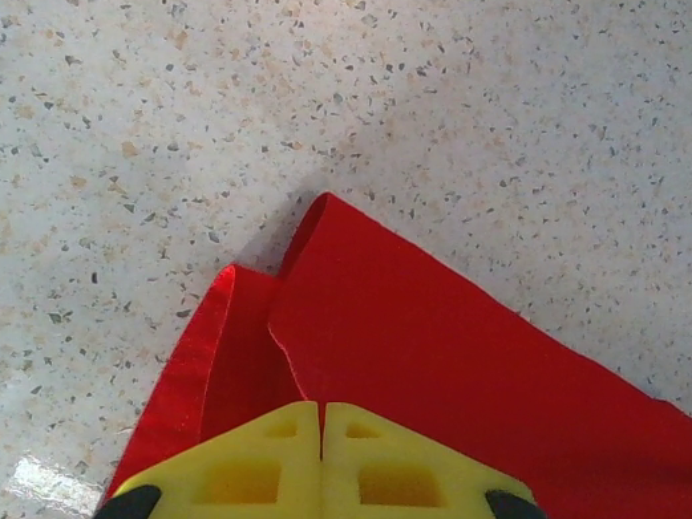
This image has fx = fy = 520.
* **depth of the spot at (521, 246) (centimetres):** 20.7
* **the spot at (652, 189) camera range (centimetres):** 22.9
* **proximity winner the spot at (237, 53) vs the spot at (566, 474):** spot at (237, 53)
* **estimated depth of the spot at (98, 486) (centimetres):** 15.8
